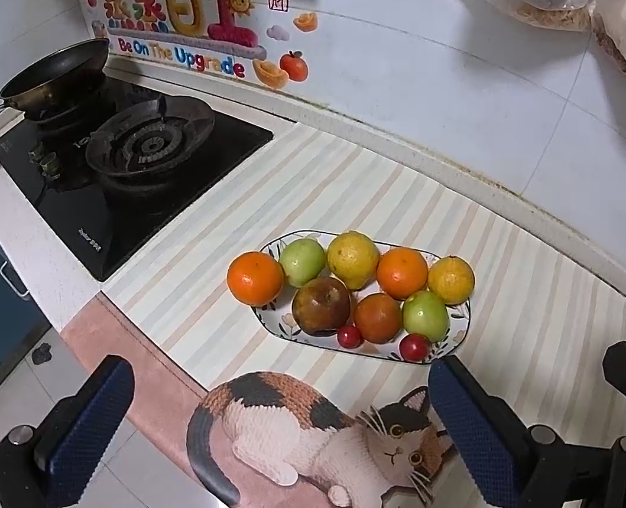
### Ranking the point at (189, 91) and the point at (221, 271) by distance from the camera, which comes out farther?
Probably the point at (189, 91).

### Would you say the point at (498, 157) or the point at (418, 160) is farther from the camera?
That would be the point at (418, 160).

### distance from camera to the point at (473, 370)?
15.7 in or so.

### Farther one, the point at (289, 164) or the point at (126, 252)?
The more distant is the point at (289, 164).

